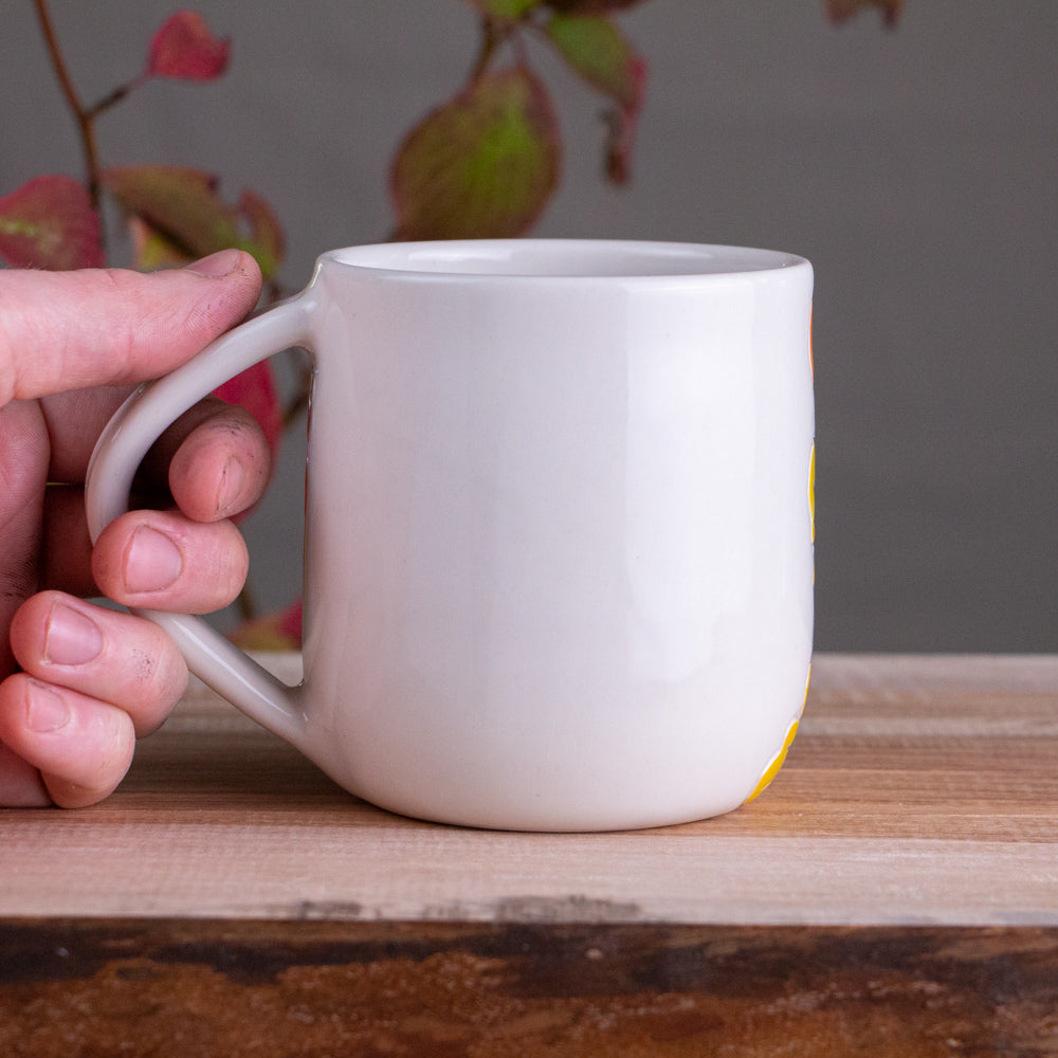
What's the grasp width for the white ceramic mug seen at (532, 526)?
about 104 millimeters
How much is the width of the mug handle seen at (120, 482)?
about 43 millimeters
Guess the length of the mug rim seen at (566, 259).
about 84 millimeters
